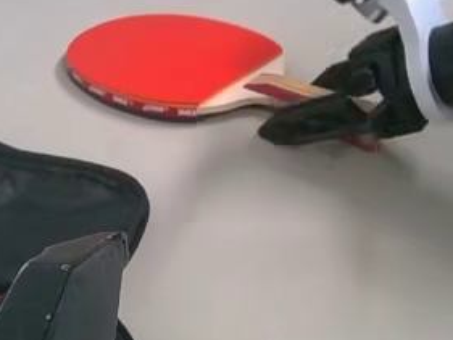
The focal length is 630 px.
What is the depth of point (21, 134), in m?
0.436
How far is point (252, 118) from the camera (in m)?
0.470
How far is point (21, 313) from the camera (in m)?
0.069
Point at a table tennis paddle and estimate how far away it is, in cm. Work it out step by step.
Location: (160, 66)
Opposite edges: (68, 67), (282, 67)
Span in pixels = 282 - 68 = 214 px
Actual span ≈ 17.1 cm
Distance from the camera = focal length × actual span / span in pixels = 630 × 17.1 / 214 = 50.3 cm
